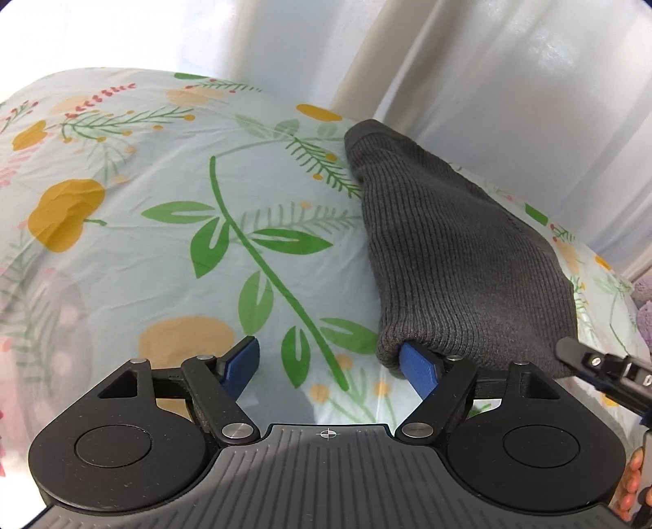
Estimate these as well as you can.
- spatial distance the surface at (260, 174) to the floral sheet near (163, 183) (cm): 9
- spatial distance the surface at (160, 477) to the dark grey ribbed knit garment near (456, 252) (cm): 21
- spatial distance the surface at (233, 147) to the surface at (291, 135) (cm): 8
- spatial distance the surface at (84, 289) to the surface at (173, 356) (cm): 8
